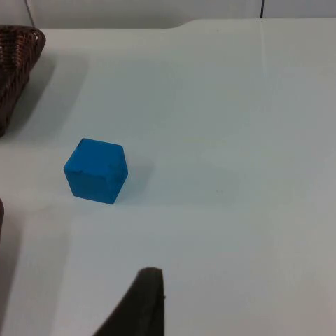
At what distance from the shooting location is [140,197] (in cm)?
48.5

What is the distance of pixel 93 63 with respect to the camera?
664mm

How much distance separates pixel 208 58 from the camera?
0.66 meters

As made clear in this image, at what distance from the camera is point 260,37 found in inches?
27.06

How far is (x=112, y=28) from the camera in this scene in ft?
2.49

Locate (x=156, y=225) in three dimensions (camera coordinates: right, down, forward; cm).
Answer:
(-1.2, 6.2, 45.9)

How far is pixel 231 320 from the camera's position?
384 mm

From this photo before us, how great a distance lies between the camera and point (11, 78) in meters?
0.54

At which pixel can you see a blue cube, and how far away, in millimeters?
[96, 171], 452 millimeters

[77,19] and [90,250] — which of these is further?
[77,19]

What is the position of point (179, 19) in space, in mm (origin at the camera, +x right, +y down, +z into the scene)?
(20, -253, 738)

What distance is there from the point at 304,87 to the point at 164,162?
235 mm

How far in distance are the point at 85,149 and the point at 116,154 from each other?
0.04 metres

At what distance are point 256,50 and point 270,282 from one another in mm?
391

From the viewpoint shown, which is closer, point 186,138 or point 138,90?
point 186,138

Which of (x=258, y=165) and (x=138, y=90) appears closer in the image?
(x=258, y=165)

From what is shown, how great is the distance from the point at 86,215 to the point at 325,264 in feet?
0.84

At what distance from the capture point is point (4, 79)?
2.045 ft
